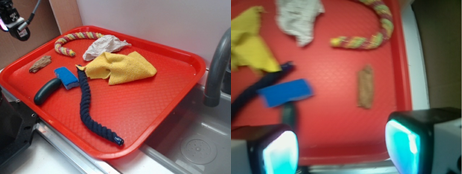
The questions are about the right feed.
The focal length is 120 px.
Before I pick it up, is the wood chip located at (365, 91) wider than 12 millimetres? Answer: Yes
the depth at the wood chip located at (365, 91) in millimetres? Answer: 183 millimetres
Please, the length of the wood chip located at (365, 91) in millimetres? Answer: 67 millimetres
